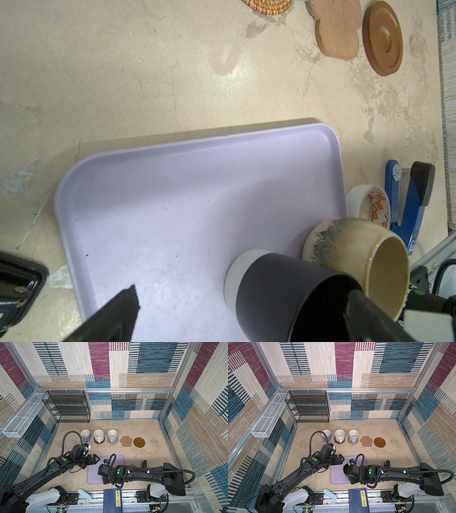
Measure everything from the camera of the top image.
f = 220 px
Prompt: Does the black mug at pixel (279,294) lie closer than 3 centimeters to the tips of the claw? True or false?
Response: false

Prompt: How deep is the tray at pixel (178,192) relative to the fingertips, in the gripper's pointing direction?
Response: 0.111 meters

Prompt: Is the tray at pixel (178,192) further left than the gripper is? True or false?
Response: true

